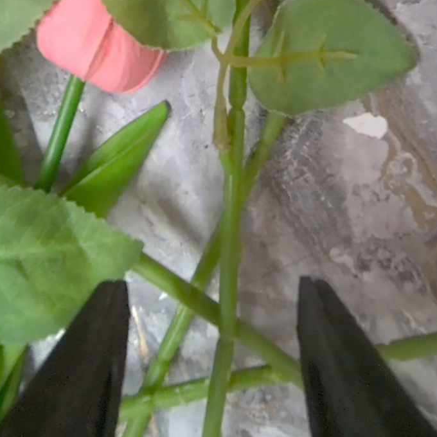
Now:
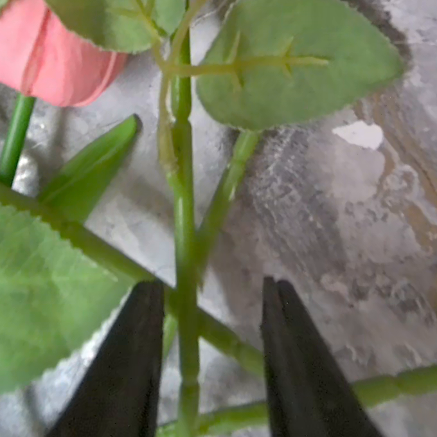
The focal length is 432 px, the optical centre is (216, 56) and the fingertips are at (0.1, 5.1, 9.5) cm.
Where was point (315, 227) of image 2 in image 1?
[326, 206]
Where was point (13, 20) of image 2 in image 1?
[85, 15]
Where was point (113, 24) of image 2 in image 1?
[175, 29]
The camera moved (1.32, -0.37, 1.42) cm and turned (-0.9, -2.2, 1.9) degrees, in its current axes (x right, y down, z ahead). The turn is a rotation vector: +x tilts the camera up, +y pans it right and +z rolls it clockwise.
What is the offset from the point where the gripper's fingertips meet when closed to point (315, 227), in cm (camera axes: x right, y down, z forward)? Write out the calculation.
In image 1: (326, 206)
Lens distortion: small
Corrected for the turn = (326, 206) rotated by (0.9, 2.2, -1.9) degrees = (348, 196)
Shift in x = 348 - 315 = 33 px
Pixels from centre = 348 - 216 = 132 px
Depth = (focal length · move right - pixels from centre · move ahead) / shift = (432 · 1.32 - 132 · 1.42) / 33 = (570.24 - 187.44) / 33 = 382.8 / 33 = 11.6 cm
Right of the camera ≈ 2.7 cm
Down from the camera ≈ 4.3 cm
Offset = (right, down, depth) - fingertips = (2.7, 4.3, 11.6) - (0.1, 5.1, 9.5) = (2.6, -0.8, 2.1) cm
Between the fingers? no
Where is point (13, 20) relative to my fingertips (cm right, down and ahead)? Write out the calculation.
In image 1: (85, 15)
Lens distortion: small
Corrected for the turn = (85, 15) rotated by (0.9, 2.2, -1.9) degrees = (101, 13)
Shift in x = 101 - 13 = 88 px
Pixels from centre = 101 - 216 = -115 px
Depth = (focal length · move right - pixels from centre · move ahead) / shift = (432 · 1.32 - (-115) · 1.42) / 88 = (570.24 - (-163.3)) / 88 = 733.54 / 88 = 8.3 cm
Right of the camera = (x - centre x) · depth / focal length = (13 - 216) · 8.3 / 432 = -3.9 cm
Down from the camera = (y - centre y) · depth / focal length = (20 - 56) · 8.3 / 432 = -0.7 cm
Offset = (right, down, depth) - fingertips = (-3.9, -0.7, 8.3) - (0.1, 5.1, 9.5) = (-4.0, -5.8, -1.2) cm
Between the fingers? no
